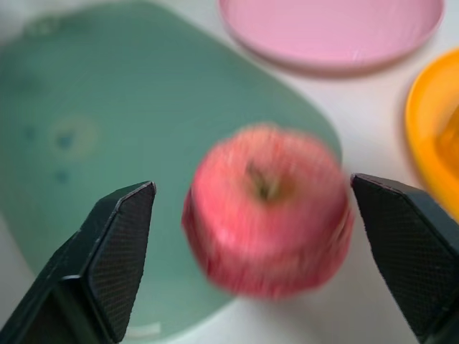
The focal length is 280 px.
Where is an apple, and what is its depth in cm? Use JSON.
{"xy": [267, 218], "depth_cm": 10.0}
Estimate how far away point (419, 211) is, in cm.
6.8
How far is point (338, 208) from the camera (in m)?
0.100
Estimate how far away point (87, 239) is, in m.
0.063
